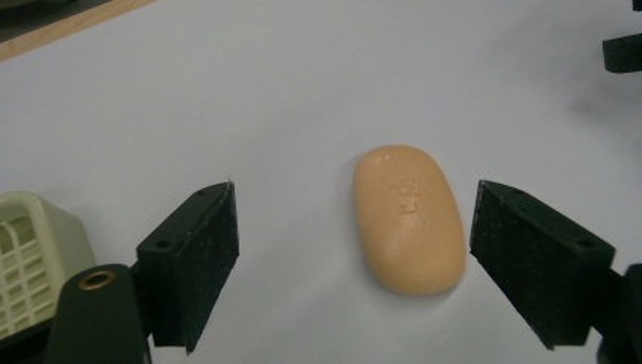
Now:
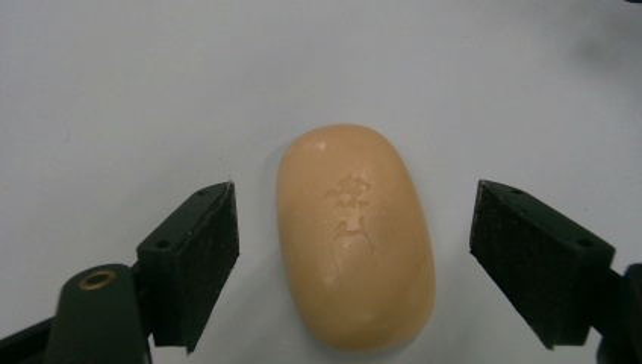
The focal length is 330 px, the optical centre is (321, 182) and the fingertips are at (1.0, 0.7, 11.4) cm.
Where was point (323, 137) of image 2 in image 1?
[386, 152]
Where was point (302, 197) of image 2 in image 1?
[373, 189]
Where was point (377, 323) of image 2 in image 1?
[425, 276]
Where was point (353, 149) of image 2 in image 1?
[408, 160]
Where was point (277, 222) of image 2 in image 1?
[353, 205]
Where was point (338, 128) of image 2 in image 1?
[396, 146]
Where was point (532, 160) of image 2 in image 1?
[539, 179]
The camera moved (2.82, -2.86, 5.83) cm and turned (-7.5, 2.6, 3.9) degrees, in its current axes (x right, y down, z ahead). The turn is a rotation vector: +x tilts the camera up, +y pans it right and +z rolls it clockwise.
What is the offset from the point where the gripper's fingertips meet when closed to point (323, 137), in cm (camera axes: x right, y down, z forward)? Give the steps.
In image 1: (386, 152)
Lens distortion: small
With the camera's turn undone = (386, 152) rotated by (7.5, -2.6, -3.9) degrees = (368, 104)
Parallax in x = 368 - 323 = 45 px
Pixels from centre = 368 - 321 = 47 px
Depth = (focal length * move right - pixels from centre * move ahead) / parallax = (330 * 2.82 - 47 * 5.83) / 45 = (930.6 - 274.01) / 45 = 656.59 / 45 = 14.6 cm
Right of the camera = (x - centre x) * depth / focal length = (323 - 321) * 14.6 / 330 = 0.1 cm
Down from the camera = (y - centre y) * depth / focal length = (137 - 182) * 14.6 / 330 = -2.0 cm
Offset = (right, down, depth) - fingertips = (0.1, -2.0, 14.6) - (1.0, 0.7, 11.4) = (-0.9, -2.7, 3.2) cm
Between the fingers? no
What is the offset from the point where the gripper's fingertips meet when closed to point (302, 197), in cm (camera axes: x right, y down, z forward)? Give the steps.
In image 1: (373, 189)
Lens distortion: small
With the camera's turn undone = (373, 189) rotated by (7.5, -2.6, -3.9) degrees = (357, 143)
Parallax in x = 357 - 302 = 55 px
Pixels from centre = 357 - 321 = 36 px
Depth = (focal length * move right - pixels from centre * move ahead) / parallax = (330 * 2.82 - 36 * 5.83) / 55 = (930.6 - 209.88) / 55 = 720.72 / 55 = 13.1 cm
Right of the camera = (x - centre x) * depth / focal length = (302 - 321) * 13.1 / 330 = -0.8 cm
Down from the camera = (y - centre y) * depth / focal length = (197 - 182) * 13.1 / 330 = 0.6 cm
Offset = (right, down, depth) - fingertips = (-0.8, 0.6, 13.1) - (1.0, 0.7, 11.4) = (-1.8, -0.1, 1.7) cm
Between the fingers? no
